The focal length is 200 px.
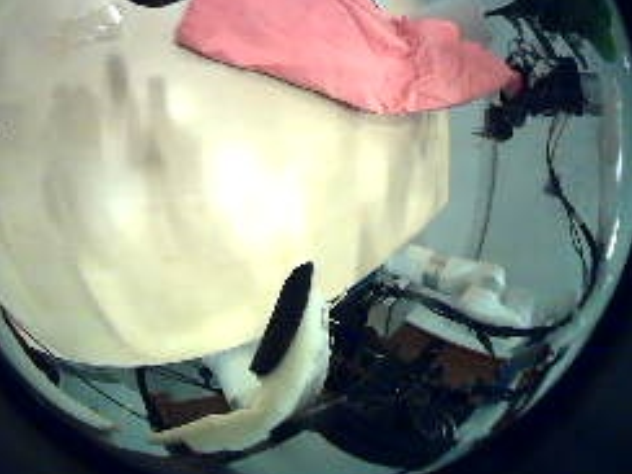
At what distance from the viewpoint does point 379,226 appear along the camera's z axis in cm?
41.3

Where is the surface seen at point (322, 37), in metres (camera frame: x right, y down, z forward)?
(0.019, -0.251, 0.165)

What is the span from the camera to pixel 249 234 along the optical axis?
235mm

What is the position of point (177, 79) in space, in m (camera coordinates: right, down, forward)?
(-0.132, -0.133, 0.111)

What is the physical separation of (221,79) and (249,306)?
29.4cm

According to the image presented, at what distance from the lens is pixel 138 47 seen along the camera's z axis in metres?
0.07

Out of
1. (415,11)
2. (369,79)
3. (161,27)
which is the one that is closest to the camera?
(161,27)

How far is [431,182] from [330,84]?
480 mm

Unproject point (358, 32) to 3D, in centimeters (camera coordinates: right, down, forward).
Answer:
(8.7, -30.9, 19.4)

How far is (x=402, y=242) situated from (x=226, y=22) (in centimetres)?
56.9

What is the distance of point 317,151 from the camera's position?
0.810 feet

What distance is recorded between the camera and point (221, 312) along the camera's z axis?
10.19 inches

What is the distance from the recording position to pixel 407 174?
43.1cm

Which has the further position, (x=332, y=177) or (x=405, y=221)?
(x=405, y=221)

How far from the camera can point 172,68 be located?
0.10 meters

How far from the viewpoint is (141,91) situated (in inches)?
3.84

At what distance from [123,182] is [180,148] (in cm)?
6.7

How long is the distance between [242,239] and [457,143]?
4.012 ft

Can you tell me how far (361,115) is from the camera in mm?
274

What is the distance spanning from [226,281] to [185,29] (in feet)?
0.94

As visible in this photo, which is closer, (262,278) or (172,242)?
(172,242)

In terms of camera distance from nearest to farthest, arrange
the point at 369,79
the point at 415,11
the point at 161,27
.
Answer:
the point at 161,27 < the point at 369,79 < the point at 415,11

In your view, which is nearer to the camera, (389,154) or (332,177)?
(332,177)
